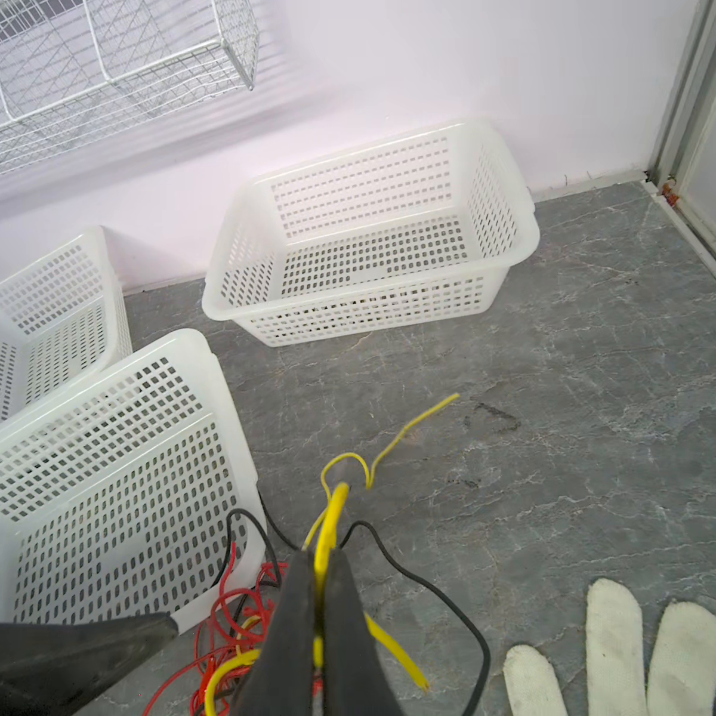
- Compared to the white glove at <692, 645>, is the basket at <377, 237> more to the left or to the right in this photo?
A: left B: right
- A: left
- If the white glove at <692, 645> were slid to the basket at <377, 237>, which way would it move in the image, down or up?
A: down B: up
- B: up
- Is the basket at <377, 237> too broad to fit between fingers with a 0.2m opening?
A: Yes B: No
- A: Yes
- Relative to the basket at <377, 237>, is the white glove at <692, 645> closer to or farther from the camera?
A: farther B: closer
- B: closer
